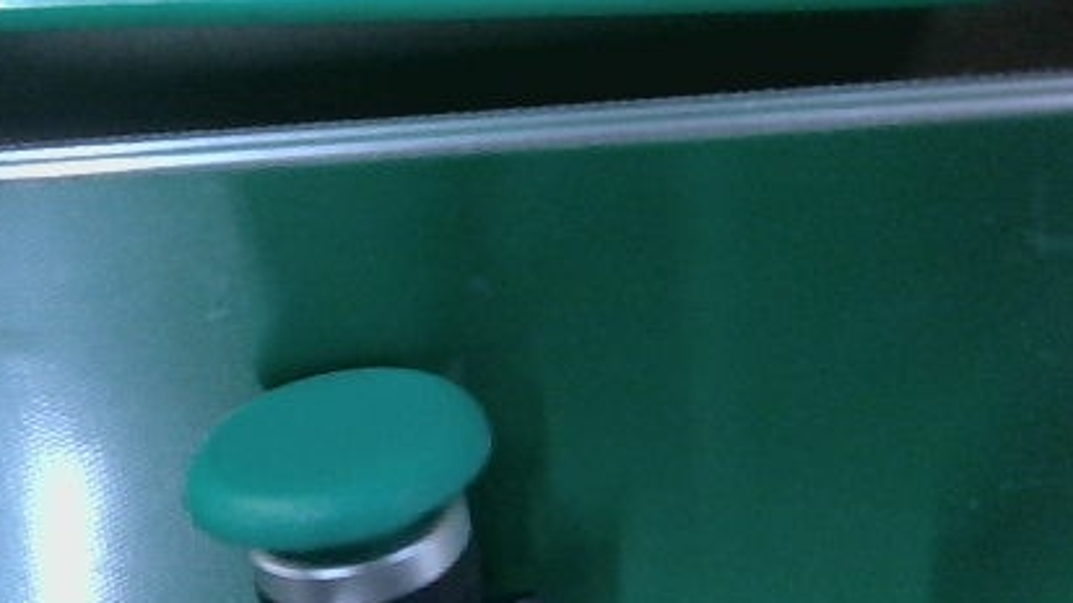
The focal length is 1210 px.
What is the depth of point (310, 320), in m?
0.163
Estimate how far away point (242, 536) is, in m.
0.148
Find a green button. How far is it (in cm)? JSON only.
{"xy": [339, 458], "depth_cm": 14.8}
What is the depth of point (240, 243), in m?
0.159
